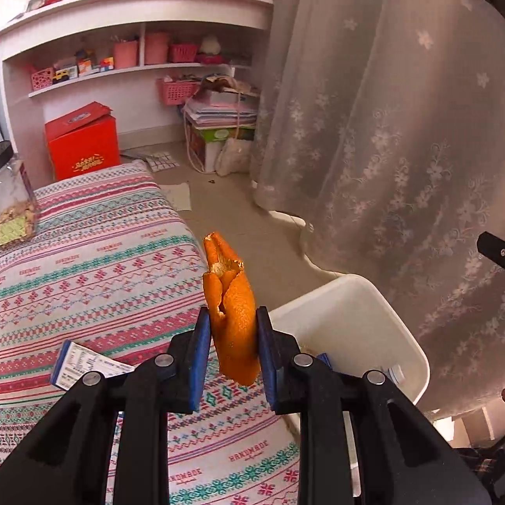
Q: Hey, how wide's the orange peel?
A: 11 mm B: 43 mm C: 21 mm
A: C
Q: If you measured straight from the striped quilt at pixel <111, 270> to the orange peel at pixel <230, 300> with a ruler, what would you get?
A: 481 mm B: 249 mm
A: B
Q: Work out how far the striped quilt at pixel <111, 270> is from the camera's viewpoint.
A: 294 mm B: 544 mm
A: A
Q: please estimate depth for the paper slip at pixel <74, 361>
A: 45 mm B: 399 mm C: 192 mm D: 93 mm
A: C
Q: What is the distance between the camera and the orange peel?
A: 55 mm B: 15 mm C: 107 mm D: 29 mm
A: C
